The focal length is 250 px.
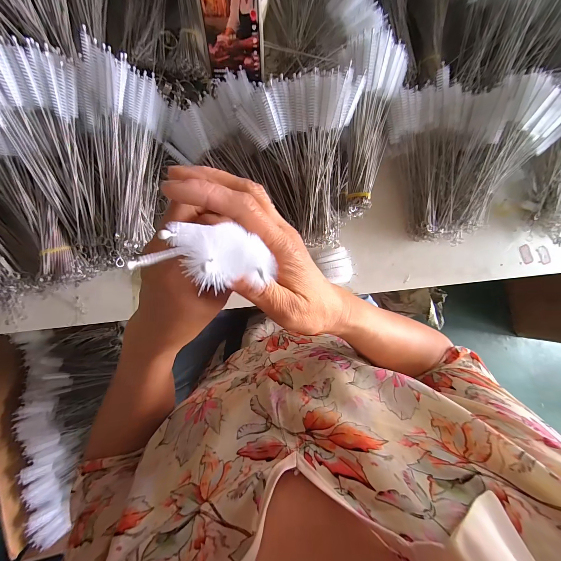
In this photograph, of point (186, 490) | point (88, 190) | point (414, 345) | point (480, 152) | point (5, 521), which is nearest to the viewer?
point (186, 490)

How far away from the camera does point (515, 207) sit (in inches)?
18.37

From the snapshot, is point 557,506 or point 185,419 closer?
point 557,506

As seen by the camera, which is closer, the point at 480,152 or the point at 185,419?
the point at 185,419

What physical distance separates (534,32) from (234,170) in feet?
1.678

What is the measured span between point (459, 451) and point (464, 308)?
1.421 m

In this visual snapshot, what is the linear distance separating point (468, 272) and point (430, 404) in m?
0.349

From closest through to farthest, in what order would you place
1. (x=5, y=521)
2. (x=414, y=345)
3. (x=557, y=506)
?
(x=557, y=506) < (x=414, y=345) < (x=5, y=521)

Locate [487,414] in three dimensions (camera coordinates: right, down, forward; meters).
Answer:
(0.171, 0.110, 0.208)

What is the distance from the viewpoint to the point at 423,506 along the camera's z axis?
14.5 cm

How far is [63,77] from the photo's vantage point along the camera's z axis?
268 mm

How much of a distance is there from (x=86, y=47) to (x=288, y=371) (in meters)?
0.394

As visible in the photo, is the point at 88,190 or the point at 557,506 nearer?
the point at 557,506

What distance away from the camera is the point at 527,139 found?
35.4cm

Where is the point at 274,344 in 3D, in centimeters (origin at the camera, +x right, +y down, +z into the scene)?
(-0.8, 8.7, 34.2)

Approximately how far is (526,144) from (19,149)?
64.0 cm

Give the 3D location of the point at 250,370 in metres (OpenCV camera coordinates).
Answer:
(-0.034, 0.102, 0.284)

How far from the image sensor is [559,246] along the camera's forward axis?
1.619 ft

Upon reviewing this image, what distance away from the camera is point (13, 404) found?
60.1cm

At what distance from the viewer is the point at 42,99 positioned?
0.267m

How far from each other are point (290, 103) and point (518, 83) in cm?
30.6

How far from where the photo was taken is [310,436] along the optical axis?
19.7 cm

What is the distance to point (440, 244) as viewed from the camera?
442 mm
